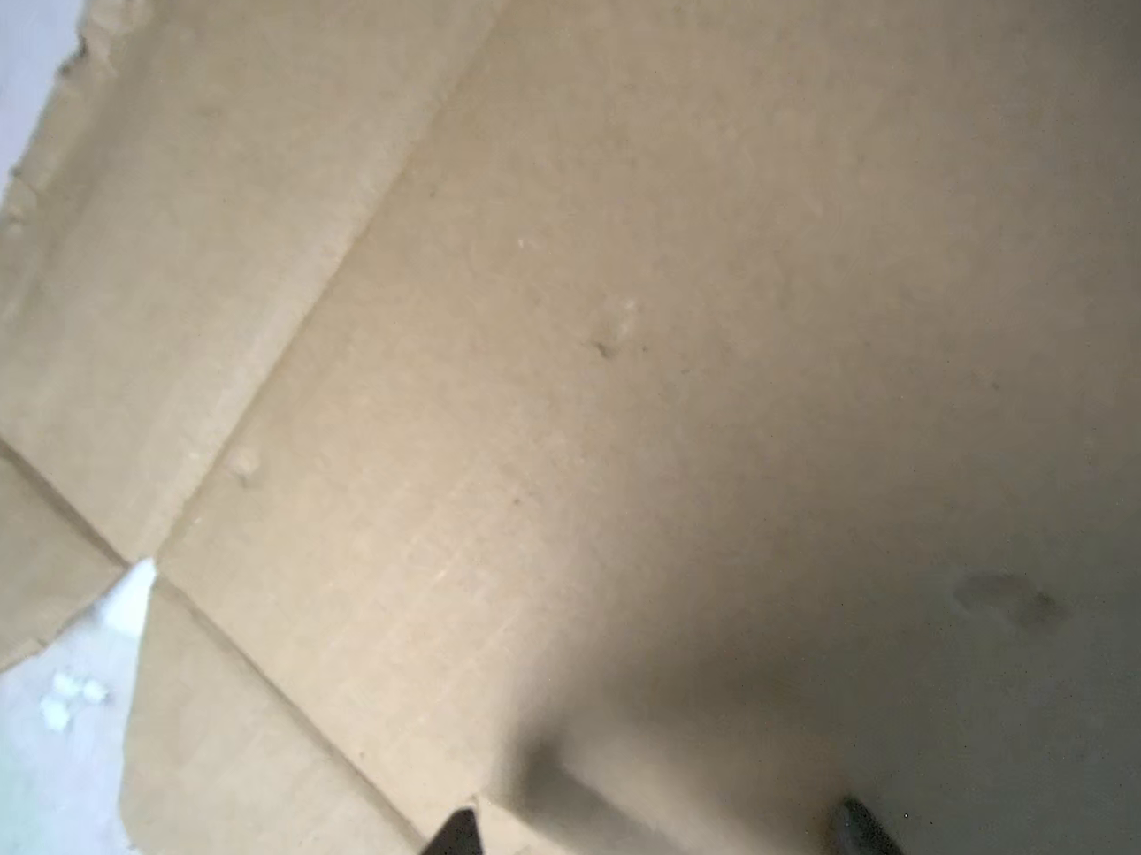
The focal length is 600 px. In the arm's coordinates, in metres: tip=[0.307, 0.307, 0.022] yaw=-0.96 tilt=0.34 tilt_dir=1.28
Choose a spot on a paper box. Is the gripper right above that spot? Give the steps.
Paper box: at (700, 310)
Going straight down, the gripper lands at: (651, 796)
Error right in the picture: about 0.008 m
Error up in the picture: about 0.075 m
Picture right, in the arm's axes = (cos(yaw), sin(yaw)) = (cos(-0.96), sin(-0.96)) = (0.574, -0.819)
Picture up, in the arm's axes = (-sin(yaw), cos(yaw)) = (0.819, 0.574)
Move = error right * picture right + error up * picture up = 0.008 * (0.574, -0.819) + 0.075 * (0.819, 0.574) = (0.066, 0.036) m
Goal = tip + move = (0.307, 0.307) + (0.066, 0.036) = (0.373, 0.343) m
Length of the move = sqrt(0.066^2 + 0.036^2) = 0.075 m
Lined up (within 0.02 m)? 0.075 >= 0.02, so no
